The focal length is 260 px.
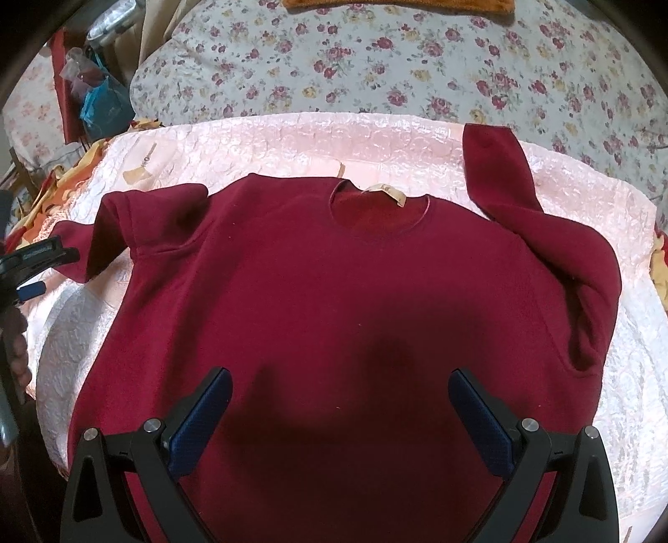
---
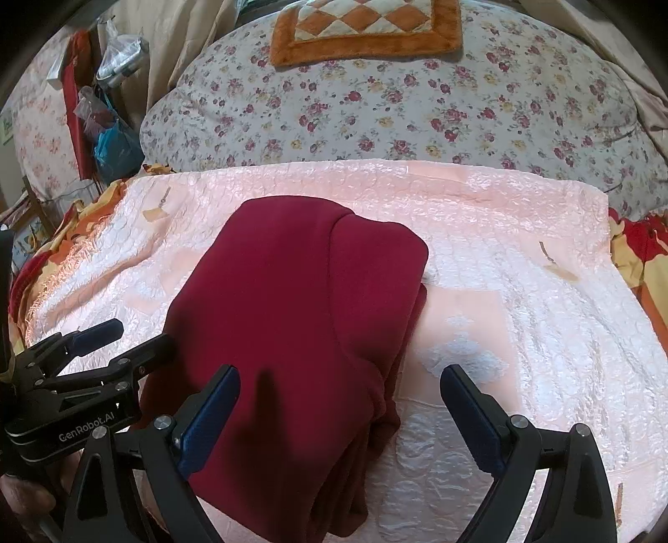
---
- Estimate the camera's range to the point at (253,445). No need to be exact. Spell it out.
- Eleven centimetres.
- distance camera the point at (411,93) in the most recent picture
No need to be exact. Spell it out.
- Thirty-four centimetres.
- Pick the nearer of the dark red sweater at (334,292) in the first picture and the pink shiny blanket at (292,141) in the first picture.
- The dark red sweater.
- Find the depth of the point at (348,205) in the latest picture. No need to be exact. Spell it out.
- Forty-one centimetres.
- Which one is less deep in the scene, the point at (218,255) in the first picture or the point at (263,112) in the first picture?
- The point at (218,255) in the first picture.
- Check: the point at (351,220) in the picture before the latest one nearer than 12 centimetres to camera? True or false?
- False.
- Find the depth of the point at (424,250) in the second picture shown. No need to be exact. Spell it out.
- Nineteen centimetres.
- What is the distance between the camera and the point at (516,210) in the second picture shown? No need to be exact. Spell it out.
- Thirty-three centimetres.
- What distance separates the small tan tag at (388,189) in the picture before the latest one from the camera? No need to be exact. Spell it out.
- Twenty-five centimetres.
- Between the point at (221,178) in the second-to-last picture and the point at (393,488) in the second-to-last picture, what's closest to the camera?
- The point at (393,488) in the second-to-last picture.
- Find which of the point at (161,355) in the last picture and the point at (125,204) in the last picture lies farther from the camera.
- The point at (125,204) in the last picture.
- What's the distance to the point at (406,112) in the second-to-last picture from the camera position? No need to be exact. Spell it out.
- Twenty-eight centimetres.
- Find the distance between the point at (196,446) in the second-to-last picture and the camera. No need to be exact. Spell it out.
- Seven centimetres.
